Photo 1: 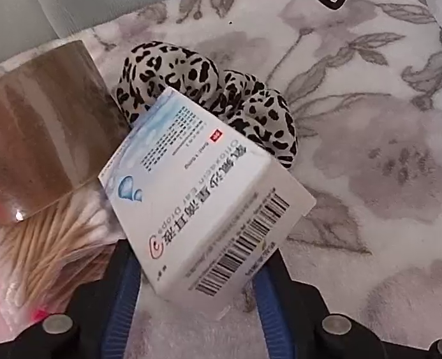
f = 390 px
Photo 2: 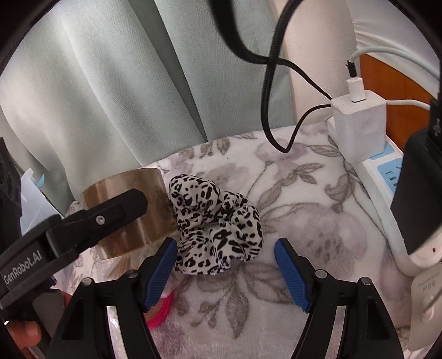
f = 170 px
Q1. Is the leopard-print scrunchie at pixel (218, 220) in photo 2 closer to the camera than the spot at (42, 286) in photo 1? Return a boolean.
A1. True

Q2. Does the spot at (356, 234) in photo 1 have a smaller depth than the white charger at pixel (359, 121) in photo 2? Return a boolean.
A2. False

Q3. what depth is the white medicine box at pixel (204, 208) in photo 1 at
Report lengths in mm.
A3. About 97 mm.

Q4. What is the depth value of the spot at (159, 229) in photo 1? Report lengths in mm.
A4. About 105 mm.

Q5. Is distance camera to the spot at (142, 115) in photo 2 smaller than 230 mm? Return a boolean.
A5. True

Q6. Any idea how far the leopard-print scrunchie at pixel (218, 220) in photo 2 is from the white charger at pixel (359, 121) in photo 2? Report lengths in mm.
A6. About 128 mm.

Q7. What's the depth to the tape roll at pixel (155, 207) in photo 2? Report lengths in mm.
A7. About 114 mm.

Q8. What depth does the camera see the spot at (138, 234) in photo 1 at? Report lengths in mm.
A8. About 111 mm.

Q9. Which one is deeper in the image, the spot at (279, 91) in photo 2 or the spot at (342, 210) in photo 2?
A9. The spot at (279, 91) in photo 2.

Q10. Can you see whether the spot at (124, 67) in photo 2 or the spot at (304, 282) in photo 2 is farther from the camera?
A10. The spot at (124, 67) in photo 2.

